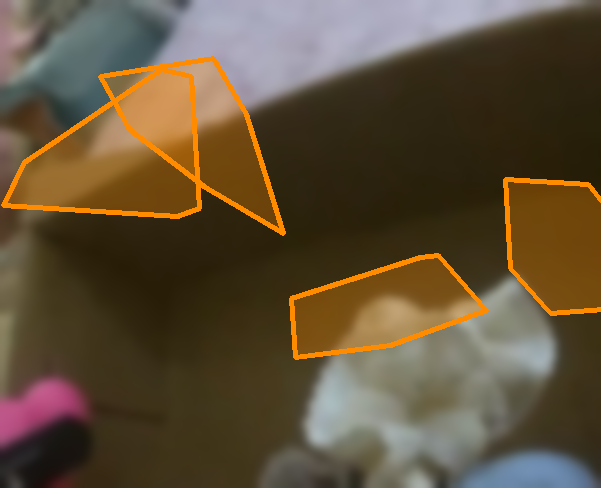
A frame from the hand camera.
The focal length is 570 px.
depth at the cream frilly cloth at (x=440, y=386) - 9.2 cm.
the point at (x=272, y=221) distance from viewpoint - 26.4 cm.
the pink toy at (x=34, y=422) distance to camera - 18.5 cm.
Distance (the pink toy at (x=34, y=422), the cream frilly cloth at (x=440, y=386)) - 15.9 cm.
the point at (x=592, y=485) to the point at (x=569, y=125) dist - 12.2 cm.
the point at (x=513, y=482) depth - 13.5 cm.
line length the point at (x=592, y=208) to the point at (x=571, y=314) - 4.6 cm.
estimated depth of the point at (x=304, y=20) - 68.6 cm.
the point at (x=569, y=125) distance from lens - 18.2 cm.
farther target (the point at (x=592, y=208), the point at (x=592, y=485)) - The point at (x=592, y=208).
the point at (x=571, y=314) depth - 20.4 cm.
